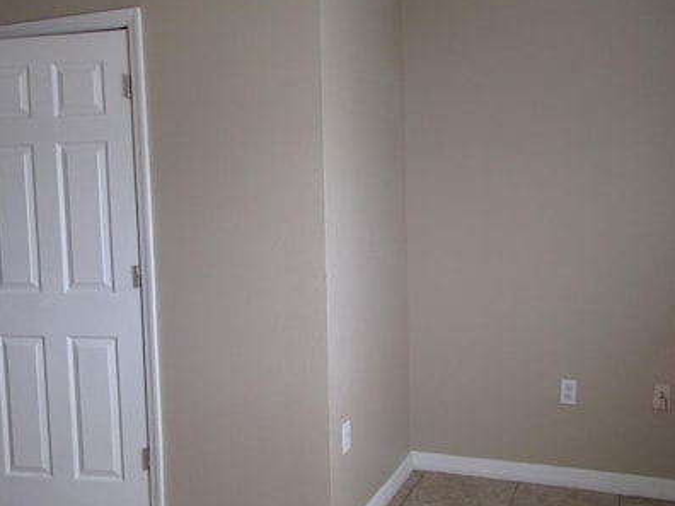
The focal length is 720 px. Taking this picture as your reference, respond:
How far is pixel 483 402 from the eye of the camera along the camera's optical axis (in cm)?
345

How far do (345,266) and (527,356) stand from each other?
113 centimetres

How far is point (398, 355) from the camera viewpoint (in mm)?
3406

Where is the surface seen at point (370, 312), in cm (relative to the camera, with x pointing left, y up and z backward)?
(-14, -25, -304)

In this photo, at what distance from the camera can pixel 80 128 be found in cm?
283

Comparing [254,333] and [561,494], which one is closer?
[254,333]

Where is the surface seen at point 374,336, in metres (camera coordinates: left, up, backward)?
(-0.16, -0.36, -3.09)

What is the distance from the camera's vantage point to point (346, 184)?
277 cm

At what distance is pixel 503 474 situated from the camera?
135 inches

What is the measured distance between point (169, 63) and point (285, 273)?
0.92 meters

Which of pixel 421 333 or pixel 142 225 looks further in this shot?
pixel 421 333

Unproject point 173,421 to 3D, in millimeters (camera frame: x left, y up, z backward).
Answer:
(651, -668, -2841)

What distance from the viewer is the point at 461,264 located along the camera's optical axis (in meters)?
3.44

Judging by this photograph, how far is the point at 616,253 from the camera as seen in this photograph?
3193mm

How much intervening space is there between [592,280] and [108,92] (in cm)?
220

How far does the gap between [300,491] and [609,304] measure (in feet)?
5.21

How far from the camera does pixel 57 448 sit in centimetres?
297

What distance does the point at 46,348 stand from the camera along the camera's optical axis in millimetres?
2954

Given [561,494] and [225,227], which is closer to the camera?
[225,227]

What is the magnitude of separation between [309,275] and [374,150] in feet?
2.43

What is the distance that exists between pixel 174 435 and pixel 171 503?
284mm
